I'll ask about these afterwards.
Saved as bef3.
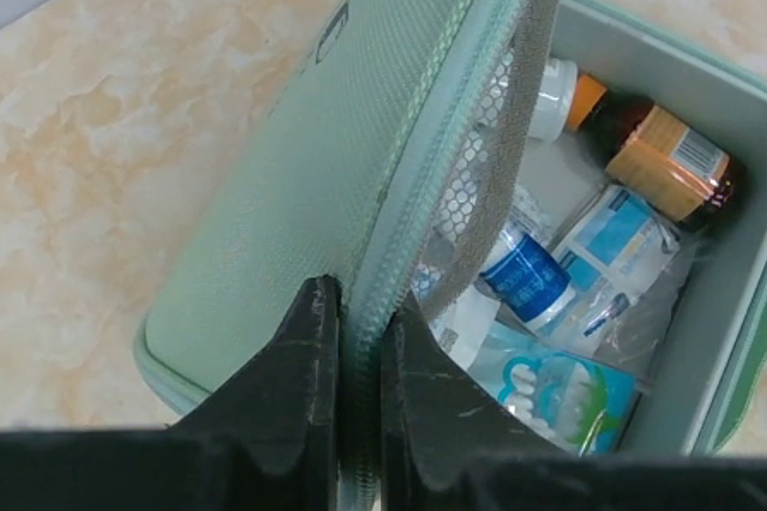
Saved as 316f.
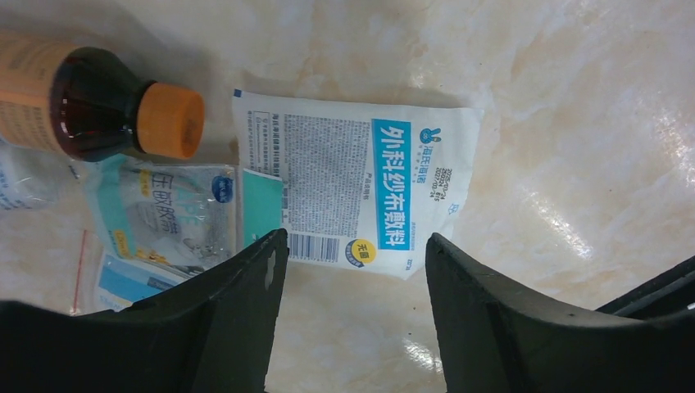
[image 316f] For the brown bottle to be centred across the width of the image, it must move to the right.
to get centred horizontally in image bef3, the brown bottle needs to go left.
